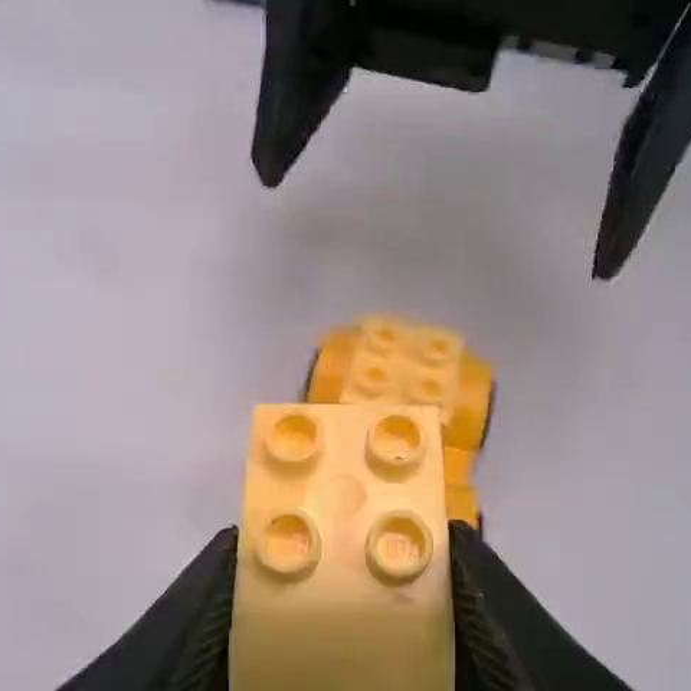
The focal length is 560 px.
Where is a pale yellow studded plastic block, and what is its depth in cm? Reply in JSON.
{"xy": [344, 579], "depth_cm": 8.1}
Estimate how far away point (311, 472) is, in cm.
8.9
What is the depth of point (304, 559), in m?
0.080
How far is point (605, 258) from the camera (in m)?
0.142
